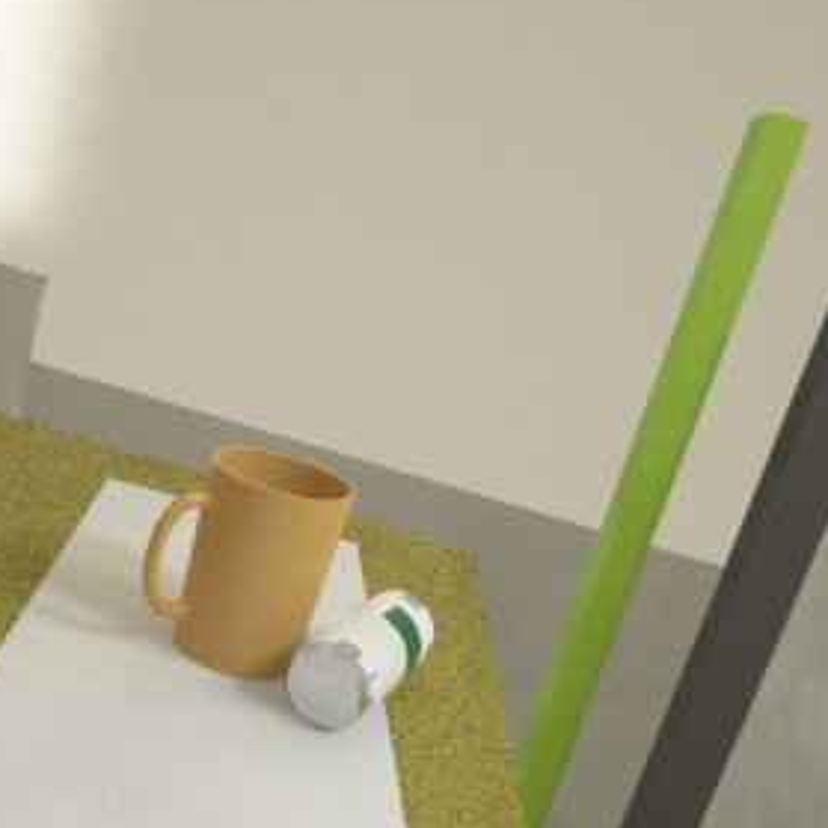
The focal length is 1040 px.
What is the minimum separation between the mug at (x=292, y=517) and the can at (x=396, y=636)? Approximately 11 millimetres
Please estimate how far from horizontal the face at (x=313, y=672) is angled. Approximately 90 deg
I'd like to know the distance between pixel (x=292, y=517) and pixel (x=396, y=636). Approximately 105 millimetres
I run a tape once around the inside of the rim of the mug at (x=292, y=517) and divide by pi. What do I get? Approximately 86 millimetres
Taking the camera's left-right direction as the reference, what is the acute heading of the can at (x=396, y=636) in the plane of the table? Approximately 71 deg
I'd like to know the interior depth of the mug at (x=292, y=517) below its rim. Approximately 119 millimetres
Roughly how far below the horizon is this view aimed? Approximately 10 deg
